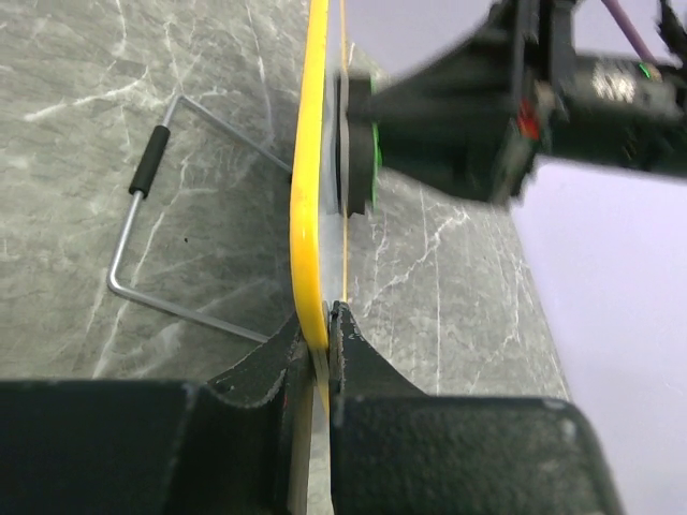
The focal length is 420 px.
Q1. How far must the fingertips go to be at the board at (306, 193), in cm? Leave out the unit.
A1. 6

